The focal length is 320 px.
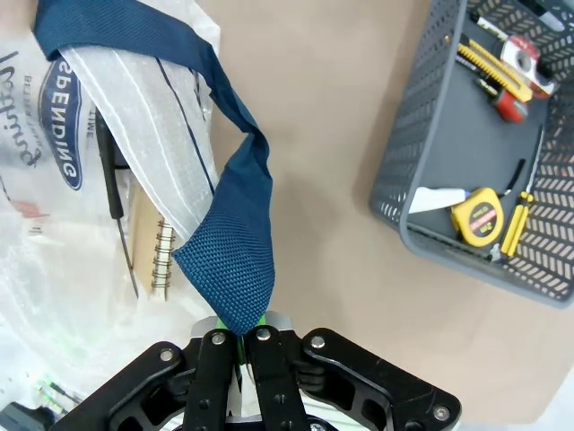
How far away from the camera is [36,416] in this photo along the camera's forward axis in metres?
0.508

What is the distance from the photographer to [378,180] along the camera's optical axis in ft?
1.023

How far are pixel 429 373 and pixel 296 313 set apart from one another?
192mm

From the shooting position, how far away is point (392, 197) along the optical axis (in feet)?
0.792

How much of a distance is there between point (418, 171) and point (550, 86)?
27.2 cm

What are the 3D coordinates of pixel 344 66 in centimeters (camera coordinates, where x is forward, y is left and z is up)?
(31.9, -6.1, 16.5)

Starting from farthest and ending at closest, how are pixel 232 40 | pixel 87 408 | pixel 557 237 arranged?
pixel 232 40
pixel 557 237
pixel 87 408

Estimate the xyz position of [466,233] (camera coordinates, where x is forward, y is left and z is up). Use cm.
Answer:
(31.4, -19.2, -1.3)

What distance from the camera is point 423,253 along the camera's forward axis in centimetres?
21.3

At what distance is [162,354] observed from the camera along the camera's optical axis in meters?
0.098

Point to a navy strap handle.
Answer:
[230,224]

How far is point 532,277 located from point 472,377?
6.50 inches

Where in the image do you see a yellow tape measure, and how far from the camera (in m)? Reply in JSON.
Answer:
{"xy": [473, 219], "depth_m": 0.310}

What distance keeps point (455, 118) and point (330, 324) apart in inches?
10.65

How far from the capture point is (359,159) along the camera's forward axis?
332mm

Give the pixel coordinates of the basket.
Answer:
(408, 117)

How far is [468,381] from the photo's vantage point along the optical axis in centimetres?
35.5

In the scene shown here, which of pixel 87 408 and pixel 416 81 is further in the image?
pixel 416 81

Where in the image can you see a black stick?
(111, 183)

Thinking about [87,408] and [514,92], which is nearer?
[87,408]

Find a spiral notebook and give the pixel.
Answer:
(148,247)

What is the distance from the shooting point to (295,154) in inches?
13.26
